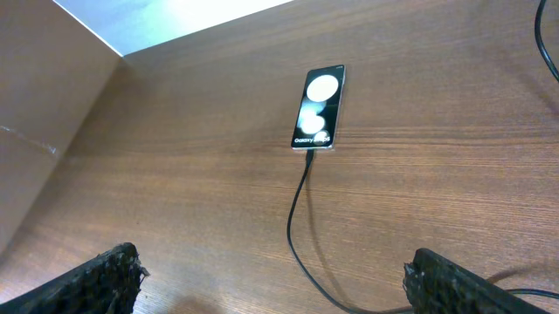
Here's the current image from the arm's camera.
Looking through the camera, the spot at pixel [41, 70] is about 83 cm away.
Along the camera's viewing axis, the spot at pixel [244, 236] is 43 cm out.
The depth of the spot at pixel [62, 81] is 88 cm.
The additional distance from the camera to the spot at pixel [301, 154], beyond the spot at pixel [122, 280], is 37 cm.
